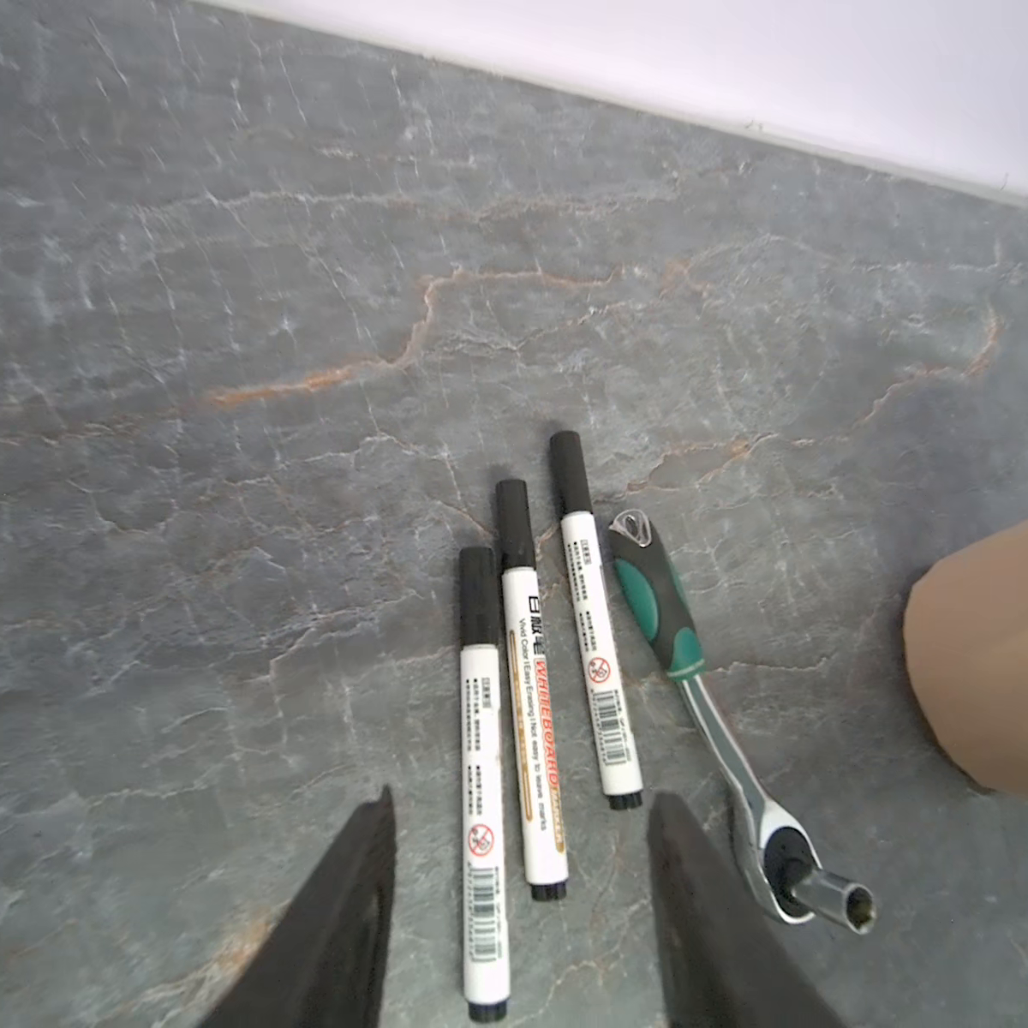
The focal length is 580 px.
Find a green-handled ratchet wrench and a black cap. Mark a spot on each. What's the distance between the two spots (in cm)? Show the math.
Green-handled ratchet wrench: pixel (797, 890), depth ~ 20.7 cm
Black cap: pixel (516, 544), depth ~ 22.4 cm
Gap across the image ~ 15.2 cm
Depth gap = 22.4 - 20.7 = 1.7 cm
Distance = sqrt(gap across the image**2 + depth gap**2) = sqrt(15.2**2 + 1.7**2) = 15.3 cm
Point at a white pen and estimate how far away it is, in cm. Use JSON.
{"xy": [602, 676], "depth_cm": 21.6}
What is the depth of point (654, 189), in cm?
32.8
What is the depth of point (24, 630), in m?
0.176
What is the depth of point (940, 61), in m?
0.376
